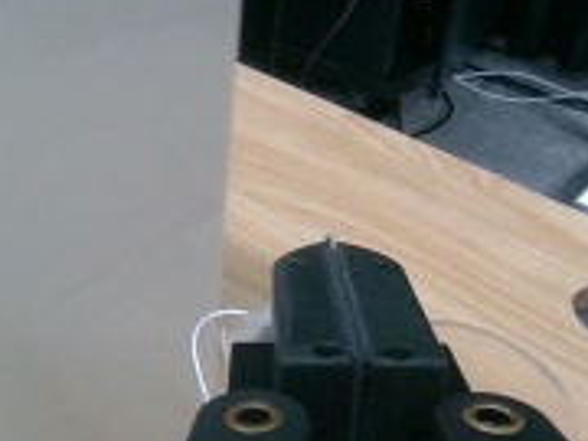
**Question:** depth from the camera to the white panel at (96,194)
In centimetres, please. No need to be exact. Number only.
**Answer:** 17

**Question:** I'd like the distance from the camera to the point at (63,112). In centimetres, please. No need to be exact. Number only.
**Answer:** 15

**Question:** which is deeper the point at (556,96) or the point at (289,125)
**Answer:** point at (556,96)

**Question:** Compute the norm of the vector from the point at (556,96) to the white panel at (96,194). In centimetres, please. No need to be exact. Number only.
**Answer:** 204

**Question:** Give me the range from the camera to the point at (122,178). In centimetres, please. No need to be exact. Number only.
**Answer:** 18

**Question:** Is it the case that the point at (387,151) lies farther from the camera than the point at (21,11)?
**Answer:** Yes

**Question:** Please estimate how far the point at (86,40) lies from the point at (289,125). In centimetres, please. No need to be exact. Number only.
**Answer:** 38

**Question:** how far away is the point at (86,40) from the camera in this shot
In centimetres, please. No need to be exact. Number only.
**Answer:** 15

